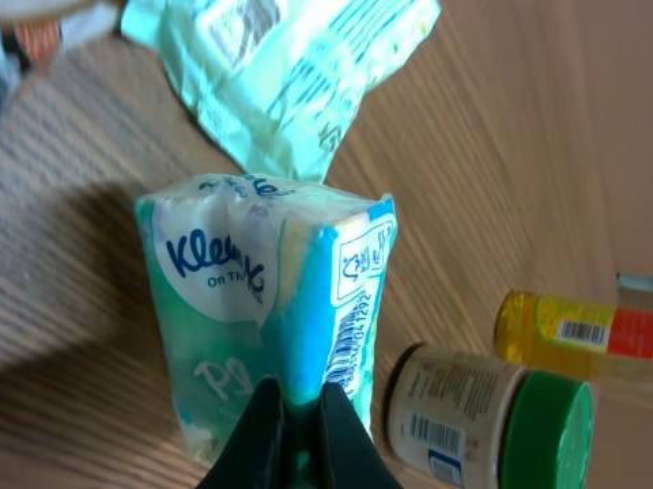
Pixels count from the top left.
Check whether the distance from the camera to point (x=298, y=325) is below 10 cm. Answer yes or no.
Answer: yes
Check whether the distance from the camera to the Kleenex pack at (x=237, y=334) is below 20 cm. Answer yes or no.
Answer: yes
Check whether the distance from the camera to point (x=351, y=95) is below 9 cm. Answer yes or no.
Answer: no
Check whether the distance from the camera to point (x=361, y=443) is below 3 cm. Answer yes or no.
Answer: no
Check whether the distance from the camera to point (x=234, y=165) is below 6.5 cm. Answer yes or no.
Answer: no
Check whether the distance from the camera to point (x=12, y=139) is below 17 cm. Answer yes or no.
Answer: yes
